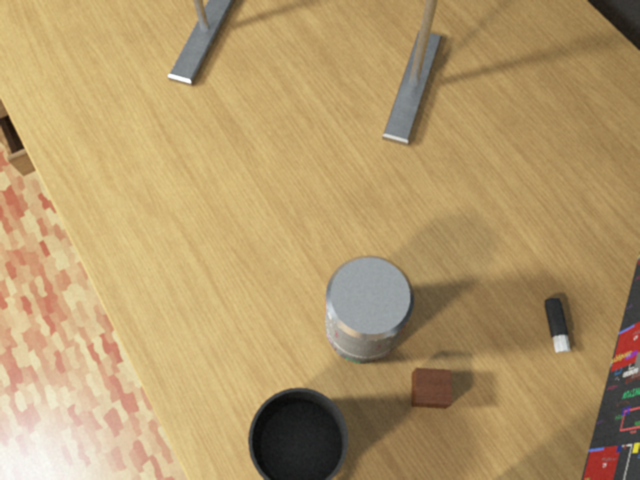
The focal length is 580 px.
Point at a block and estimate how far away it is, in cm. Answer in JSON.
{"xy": [431, 388], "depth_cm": 53.3}
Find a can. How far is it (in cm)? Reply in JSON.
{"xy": [367, 308], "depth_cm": 48.0}
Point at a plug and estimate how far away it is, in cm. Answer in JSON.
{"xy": [557, 324], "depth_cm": 57.2}
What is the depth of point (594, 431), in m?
0.543
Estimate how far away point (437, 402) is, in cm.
52.8
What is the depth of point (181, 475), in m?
1.171
